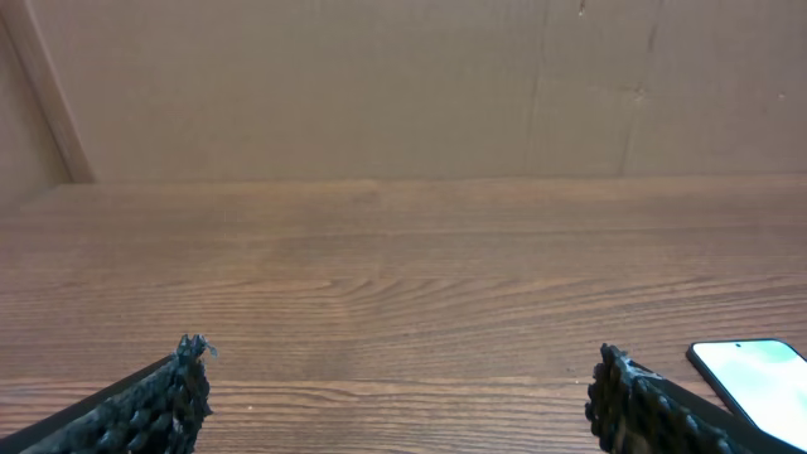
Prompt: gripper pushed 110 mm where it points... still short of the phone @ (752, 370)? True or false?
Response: true

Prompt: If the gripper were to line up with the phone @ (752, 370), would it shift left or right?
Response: right

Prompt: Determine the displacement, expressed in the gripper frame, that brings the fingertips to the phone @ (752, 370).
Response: 250 mm right, 147 mm down and 146 mm forward

